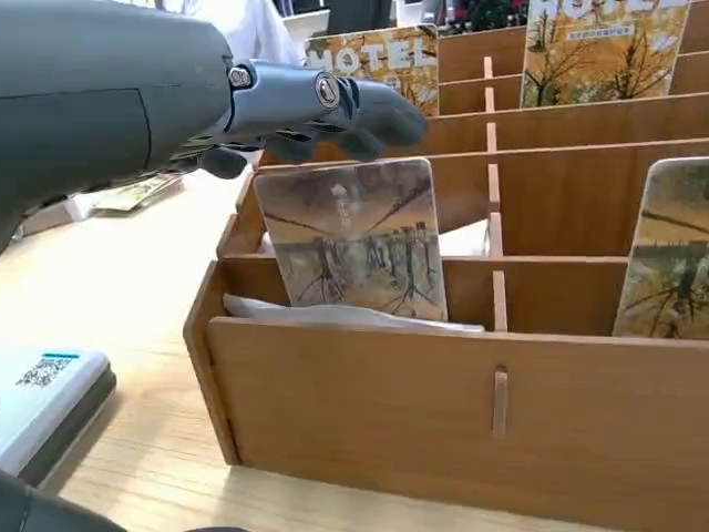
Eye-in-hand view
Q: the box vs the QR code, which is further away
Answer in a sentence.
A: That would be the QR code.
Q: What depth would a depth sensor at the camera report for the picture card? Answer in a sentence.
A: It's 0.15m away.
Q: Looking at the picture card, how wide is it? Tell me briefly.
A: Maybe 0.05m.
